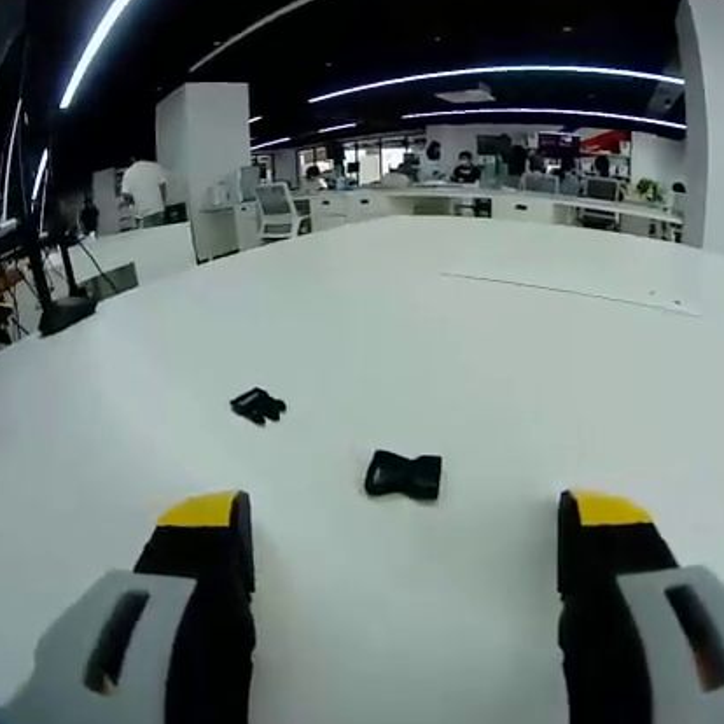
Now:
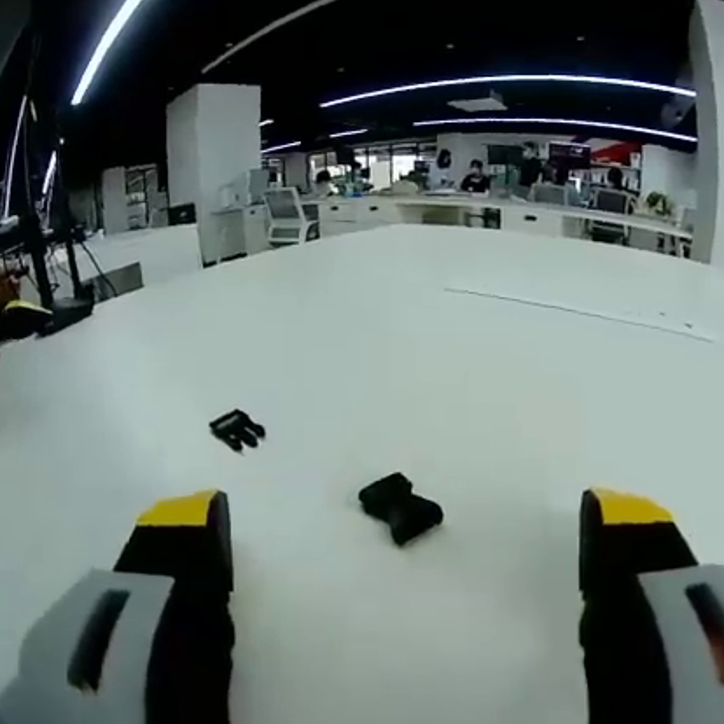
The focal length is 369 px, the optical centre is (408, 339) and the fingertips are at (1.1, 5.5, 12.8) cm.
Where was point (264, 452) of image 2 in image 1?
[285, 424]
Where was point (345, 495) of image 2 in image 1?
[359, 463]
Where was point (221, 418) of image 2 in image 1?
[241, 396]
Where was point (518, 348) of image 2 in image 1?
[514, 326]
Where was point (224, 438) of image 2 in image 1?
[246, 413]
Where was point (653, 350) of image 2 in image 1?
[642, 326]
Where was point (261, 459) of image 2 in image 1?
[281, 432]
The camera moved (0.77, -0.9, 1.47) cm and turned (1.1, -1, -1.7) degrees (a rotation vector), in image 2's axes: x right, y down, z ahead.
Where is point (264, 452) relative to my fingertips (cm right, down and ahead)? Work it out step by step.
Match in image 1: (285, 424)
Lens distortion: too large to triangulate
Depth: about 16.5 cm
Right of the camera: about -7.0 cm
Down from the camera: about 5.5 cm
From the fingertips = (right, down, depth) - fingertips = (-7.0, 5.5, 16.5) - (1.1, 5.5, 12.8) = (-8.1, 0.0, 3.7) cm
Between the fingers? no
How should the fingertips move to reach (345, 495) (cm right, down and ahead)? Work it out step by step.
Match in image 1: (359, 463)
Lens distortion: too large to triangulate
Depth: about 14.2 cm
Right of the camera: about -2.6 cm
Down from the camera: about 6.5 cm
From the fingertips = (right, down, depth) - fingertips = (-2.6, 6.5, 14.2) - (1.1, 5.5, 12.8) = (-3.7, 1.0, 1.4) cm
Between the fingers? maybe
